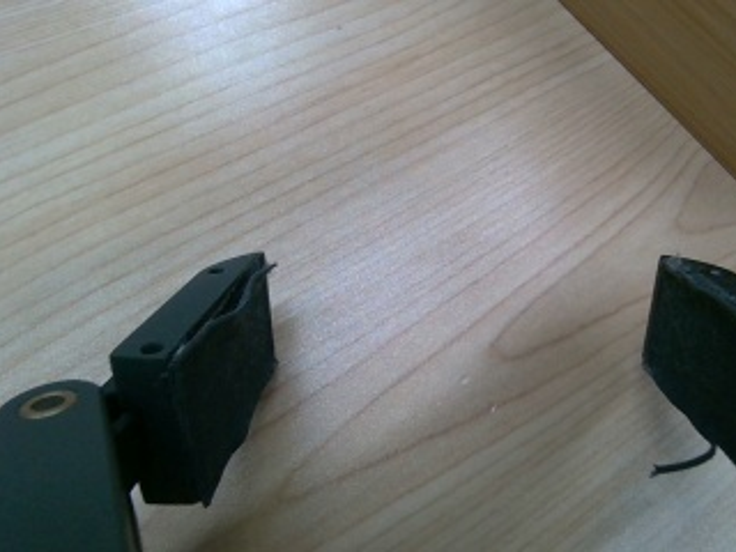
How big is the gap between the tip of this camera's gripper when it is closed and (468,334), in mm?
12

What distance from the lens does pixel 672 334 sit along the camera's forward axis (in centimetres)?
8.3

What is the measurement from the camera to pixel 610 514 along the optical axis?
97 millimetres

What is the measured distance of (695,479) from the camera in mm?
99

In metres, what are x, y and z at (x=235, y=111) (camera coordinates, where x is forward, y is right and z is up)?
(0.136, -0.035, 0.044)

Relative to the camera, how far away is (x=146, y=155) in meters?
0.131

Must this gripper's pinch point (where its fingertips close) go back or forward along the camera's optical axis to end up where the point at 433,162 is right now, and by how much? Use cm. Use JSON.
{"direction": "forward", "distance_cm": 2.0}

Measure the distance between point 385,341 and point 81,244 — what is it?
0.074 metres

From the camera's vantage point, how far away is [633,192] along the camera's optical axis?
12.6 centimetres

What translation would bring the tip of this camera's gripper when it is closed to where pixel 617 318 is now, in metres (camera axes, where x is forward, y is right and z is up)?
(0.002, 0.039, -0.008)

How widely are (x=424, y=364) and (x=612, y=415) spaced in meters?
0.043

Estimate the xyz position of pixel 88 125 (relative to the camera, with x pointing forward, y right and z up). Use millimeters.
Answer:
(134, -72, 39)

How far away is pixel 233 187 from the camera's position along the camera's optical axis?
12.7 centimetres

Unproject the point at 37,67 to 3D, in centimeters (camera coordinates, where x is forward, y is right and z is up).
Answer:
(14.2, -8.8, 5.6)

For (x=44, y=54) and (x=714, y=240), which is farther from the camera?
(x=44, y=54)

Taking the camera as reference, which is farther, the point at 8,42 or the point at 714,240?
the point at 8,42

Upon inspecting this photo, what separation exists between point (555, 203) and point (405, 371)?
5.8 cm

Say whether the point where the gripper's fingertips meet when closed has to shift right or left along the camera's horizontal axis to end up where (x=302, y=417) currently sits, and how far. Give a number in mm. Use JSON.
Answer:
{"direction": "left", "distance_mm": 33}

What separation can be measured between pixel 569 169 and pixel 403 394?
0.244 feet

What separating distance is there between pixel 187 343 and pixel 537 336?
0.076 meters

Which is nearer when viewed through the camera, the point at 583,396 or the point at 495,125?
the point at 583,396

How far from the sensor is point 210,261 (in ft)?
0.392

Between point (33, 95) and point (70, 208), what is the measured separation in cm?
3.7

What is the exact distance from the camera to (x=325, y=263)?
119 mm

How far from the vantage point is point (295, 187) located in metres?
0.127
